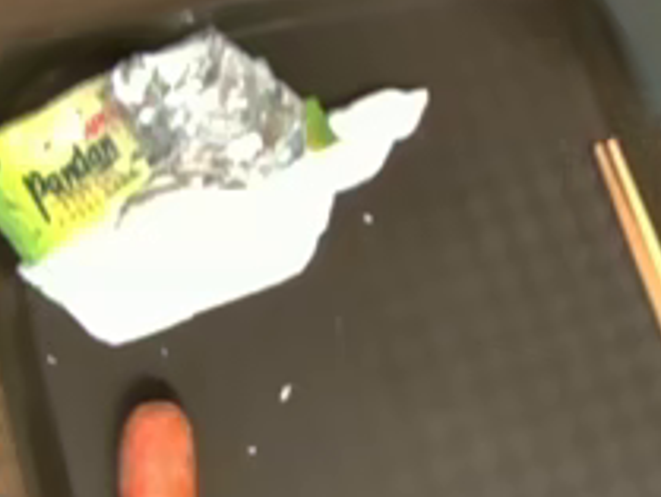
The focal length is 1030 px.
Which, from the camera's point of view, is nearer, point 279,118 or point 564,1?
point 279,118

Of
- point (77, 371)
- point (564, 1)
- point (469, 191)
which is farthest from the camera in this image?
point (564, 1)

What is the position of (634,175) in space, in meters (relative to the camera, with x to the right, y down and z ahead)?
(0.145, -0.035, 0.475)

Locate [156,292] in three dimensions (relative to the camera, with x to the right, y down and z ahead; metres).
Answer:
(-0.070, 0.018, 0.440)

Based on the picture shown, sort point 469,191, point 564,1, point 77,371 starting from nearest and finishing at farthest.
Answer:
1. point 77,371
2. point 469,191
3. point 564,1

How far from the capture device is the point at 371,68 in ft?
1.600

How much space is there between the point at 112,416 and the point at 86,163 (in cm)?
10.6

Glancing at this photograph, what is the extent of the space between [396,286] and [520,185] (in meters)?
0.077

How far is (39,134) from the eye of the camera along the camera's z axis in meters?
0.448

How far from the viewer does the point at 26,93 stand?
0.470m

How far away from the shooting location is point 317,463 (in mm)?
429

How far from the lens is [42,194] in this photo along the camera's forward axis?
450 millimetres

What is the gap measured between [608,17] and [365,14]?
0.398 feet

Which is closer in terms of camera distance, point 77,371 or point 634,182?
point 77,371

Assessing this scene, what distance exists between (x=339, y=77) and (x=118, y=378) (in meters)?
0.168

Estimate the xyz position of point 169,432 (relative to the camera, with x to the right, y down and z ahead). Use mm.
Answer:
(-60, 69, 405)

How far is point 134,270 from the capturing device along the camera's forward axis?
1.438 ft

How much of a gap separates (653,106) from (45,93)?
28.1 cm

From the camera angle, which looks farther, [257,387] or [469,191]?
[469,191]

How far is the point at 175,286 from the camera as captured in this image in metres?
0.441

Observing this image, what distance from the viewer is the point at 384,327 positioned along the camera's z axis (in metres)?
0.448

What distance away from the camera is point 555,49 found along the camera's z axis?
497 millimetres

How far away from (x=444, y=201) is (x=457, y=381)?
8.3 centimetres
